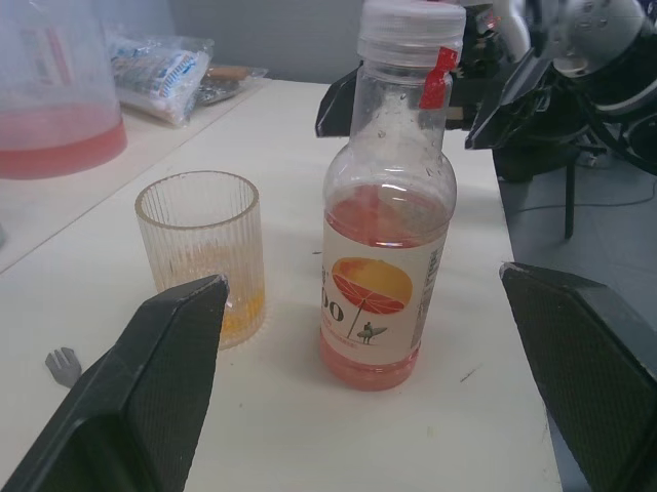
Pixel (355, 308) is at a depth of twenty centimetres.
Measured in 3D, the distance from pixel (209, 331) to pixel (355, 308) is twelve centimetres.
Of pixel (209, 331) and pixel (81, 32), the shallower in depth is pixel (209, 331).
